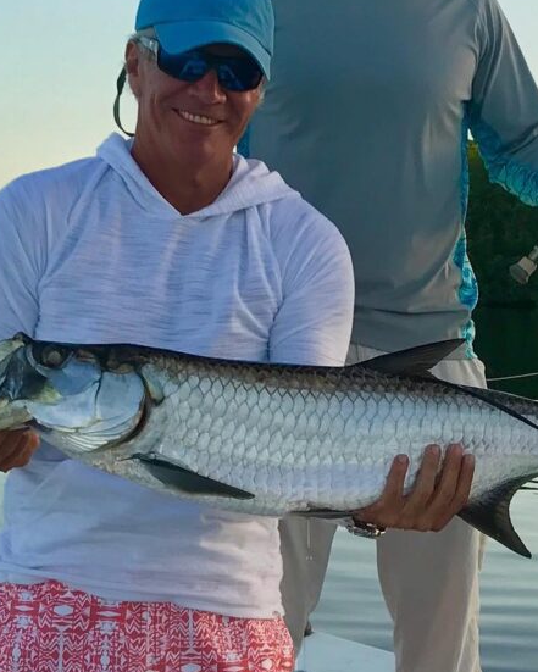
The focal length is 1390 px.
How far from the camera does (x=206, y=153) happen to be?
307 cm

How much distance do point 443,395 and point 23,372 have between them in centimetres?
91

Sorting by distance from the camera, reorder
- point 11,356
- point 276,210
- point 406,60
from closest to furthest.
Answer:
1. point 11,356
2. point 276,210
3. point 406,60

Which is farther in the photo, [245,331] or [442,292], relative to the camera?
[442,292]

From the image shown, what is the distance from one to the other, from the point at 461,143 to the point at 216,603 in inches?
72.7

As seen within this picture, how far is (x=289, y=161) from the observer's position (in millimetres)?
4049

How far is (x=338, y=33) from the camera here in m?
4.02

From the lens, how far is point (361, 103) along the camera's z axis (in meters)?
3.98

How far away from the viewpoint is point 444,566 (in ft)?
13.1

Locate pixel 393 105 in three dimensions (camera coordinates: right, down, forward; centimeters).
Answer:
(36, -66, 398)

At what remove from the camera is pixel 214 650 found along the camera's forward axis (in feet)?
9.41

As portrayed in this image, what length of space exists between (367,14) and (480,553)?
1620mm

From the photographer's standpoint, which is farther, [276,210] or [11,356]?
[276,210]

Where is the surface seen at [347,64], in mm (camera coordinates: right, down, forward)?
(224, -782, 3975)

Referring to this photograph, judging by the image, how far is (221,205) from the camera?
311cm

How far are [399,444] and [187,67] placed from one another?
0.93 m

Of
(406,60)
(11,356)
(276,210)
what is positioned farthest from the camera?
(406,60)

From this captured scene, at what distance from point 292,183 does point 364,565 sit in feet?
29.8

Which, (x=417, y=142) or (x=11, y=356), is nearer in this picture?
(x=11, y=356)

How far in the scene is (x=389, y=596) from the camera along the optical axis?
13.4 feet

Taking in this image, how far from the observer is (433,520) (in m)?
3.03

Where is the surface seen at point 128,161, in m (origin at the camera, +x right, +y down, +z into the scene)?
(-0.31, -0.39, 3.10)

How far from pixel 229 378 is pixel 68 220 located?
529mm
